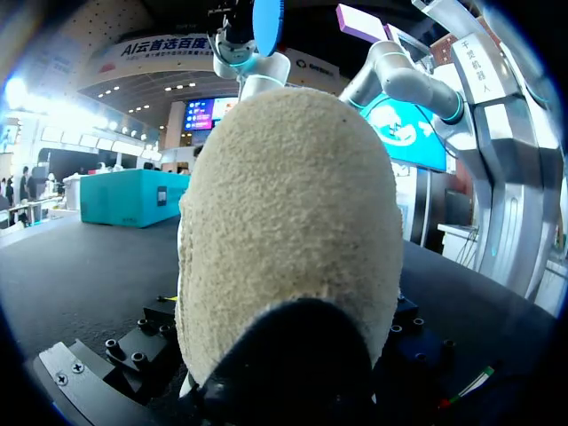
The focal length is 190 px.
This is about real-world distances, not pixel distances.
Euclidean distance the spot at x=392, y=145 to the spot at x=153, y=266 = 173.9 centimeters
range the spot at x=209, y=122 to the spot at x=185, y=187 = 594.5 centimeters
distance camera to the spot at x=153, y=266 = 19.1 centimeters
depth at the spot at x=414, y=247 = 34.0 centimeters
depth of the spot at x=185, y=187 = 61.3 centimeters
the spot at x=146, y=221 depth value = 37.3 centimeters
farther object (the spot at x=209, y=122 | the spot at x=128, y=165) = The spot at x=209, y=122
